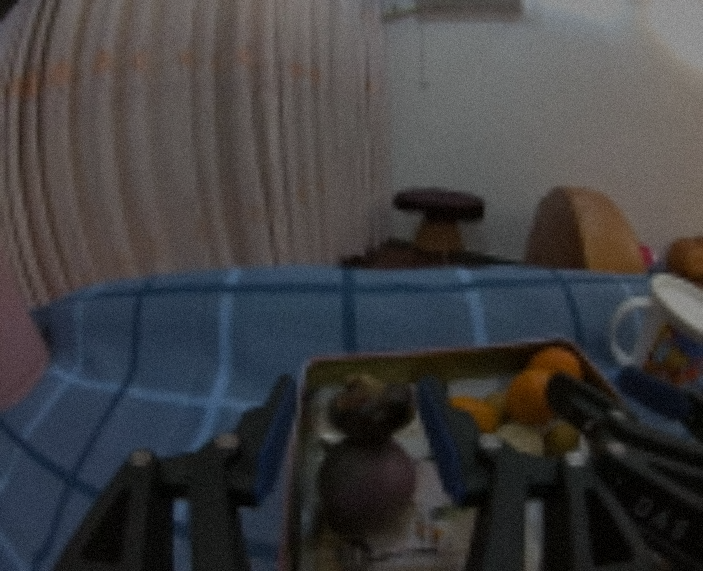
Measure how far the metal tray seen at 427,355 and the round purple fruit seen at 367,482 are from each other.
101 mm
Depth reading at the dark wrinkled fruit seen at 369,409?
107 mm
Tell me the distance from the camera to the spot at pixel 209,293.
255 mm
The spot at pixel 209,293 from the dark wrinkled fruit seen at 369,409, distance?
205 mm
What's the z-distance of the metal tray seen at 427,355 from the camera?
191 mm
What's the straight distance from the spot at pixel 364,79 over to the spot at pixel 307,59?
618 mm
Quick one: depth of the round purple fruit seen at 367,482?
108 mm
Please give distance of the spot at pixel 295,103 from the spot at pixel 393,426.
1642 mm
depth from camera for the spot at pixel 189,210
1030 mm
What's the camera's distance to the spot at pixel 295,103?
1368 mm
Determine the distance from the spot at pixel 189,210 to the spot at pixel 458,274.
1089 mm
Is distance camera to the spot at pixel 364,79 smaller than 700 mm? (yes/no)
no
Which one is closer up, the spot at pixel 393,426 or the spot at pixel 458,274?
the spot at pixel 393,426
